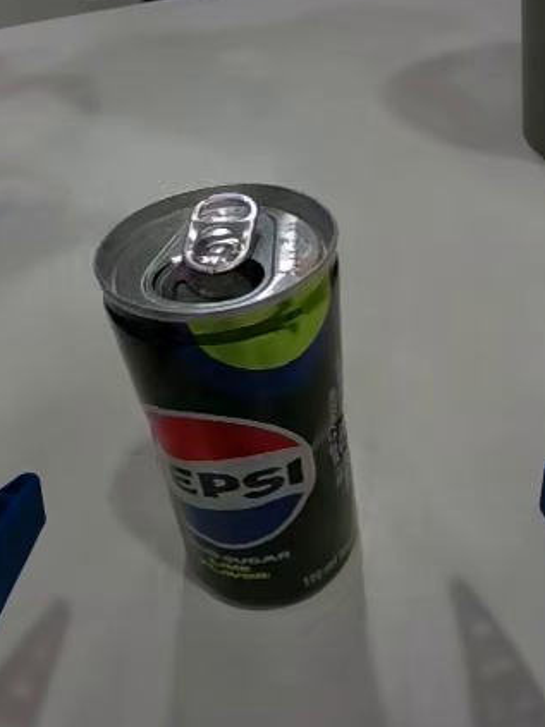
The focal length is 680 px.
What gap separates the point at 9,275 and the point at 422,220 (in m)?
0.21

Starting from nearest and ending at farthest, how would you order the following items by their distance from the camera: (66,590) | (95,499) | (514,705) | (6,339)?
1. (514,705)
2. (66,590)
3. (95,499)
4. (6,339)

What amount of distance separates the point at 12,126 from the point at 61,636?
42.5 cm

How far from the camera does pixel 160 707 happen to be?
0.17 metres

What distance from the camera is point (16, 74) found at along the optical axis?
0.60 m

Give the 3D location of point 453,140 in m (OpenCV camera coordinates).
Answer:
(0.112, -0.139, 0.406)

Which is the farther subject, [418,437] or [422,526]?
[418,437]

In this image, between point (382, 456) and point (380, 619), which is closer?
point (380, 619)

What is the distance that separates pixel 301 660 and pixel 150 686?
38 mm

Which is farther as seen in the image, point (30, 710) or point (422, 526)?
point (422, 526)

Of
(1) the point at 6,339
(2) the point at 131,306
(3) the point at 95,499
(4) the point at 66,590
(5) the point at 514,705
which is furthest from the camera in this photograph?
(1) the point at 6,339

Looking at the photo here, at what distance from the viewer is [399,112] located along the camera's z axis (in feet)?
1.47

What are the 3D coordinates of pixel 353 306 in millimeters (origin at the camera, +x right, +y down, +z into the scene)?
(35, -25, 288)

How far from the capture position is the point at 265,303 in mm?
124

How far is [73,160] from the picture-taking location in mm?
439

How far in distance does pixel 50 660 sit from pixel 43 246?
22.9 cm

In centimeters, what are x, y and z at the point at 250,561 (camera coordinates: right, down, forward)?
(-0.5, 4.8, 17.2)

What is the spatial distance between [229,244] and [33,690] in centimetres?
12.4

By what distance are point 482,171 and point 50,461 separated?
10.88 inches

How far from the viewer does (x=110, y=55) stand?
62.2 centimetres

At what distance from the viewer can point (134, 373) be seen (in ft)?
0.47

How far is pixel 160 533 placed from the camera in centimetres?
21.1

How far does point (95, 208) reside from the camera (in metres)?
0.38
